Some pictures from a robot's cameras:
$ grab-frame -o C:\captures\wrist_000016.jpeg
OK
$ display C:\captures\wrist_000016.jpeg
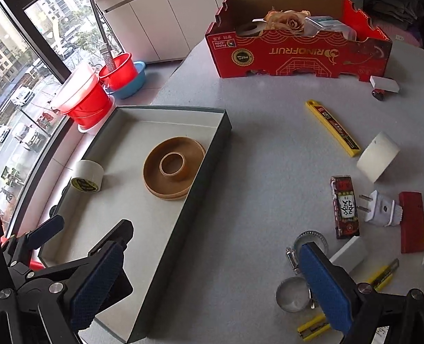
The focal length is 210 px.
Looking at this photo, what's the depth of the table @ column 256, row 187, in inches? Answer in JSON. {"result_in": 9.0}
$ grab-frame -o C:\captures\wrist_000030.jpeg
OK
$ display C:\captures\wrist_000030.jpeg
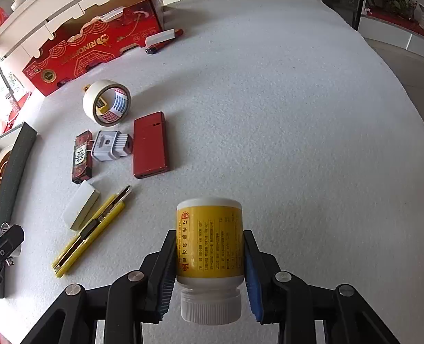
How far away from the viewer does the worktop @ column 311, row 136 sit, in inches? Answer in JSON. {"result_in": 7.2}
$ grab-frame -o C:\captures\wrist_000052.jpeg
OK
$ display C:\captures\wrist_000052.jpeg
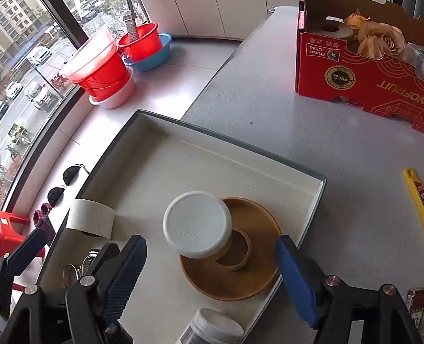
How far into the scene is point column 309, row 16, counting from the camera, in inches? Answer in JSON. {"result_in": 10.9}
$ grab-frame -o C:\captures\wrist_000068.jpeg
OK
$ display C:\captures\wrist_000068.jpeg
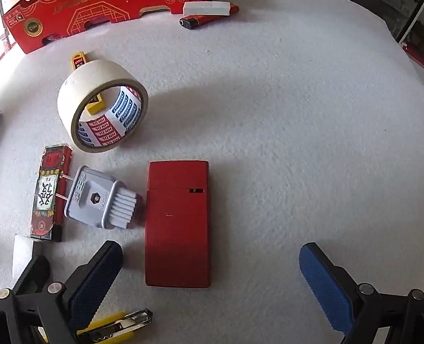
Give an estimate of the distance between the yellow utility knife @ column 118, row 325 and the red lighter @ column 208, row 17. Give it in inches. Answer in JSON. {"result_in": 10.7}
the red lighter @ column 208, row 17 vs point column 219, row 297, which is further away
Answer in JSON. {"result": "red lighter @ column 208, row 17"}
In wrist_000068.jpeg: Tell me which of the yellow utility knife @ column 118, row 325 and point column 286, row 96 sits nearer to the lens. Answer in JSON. {"result": "yellow utility knife @ column 118, row 325"}
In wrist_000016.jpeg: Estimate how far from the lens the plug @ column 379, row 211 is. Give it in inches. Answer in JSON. {"result_in": 6.2}
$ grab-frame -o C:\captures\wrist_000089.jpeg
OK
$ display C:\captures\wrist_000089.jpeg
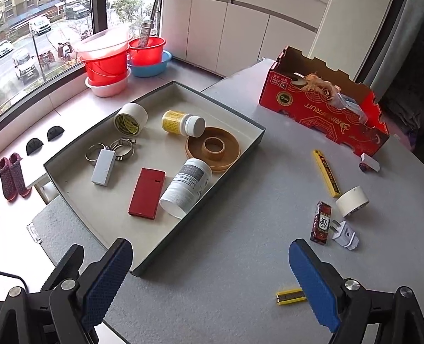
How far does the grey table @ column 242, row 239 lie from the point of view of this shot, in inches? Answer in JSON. {"result_in": 10.0}
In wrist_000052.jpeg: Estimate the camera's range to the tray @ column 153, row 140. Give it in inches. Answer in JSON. {"result_in": 9.4}
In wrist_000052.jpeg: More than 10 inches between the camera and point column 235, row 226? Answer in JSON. {"result": false}
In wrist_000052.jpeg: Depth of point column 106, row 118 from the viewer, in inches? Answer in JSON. {"result_in": 45.0}
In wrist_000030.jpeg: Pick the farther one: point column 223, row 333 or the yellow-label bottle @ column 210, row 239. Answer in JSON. {"result": "point column 223, row 333"}
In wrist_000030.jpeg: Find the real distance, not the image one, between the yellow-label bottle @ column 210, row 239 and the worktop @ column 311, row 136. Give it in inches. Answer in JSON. {"result_in": 5.8}
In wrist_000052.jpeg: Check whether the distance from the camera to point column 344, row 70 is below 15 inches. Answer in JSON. {"result": true}
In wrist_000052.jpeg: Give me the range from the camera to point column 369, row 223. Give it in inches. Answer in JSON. {"result_in": 5.9}
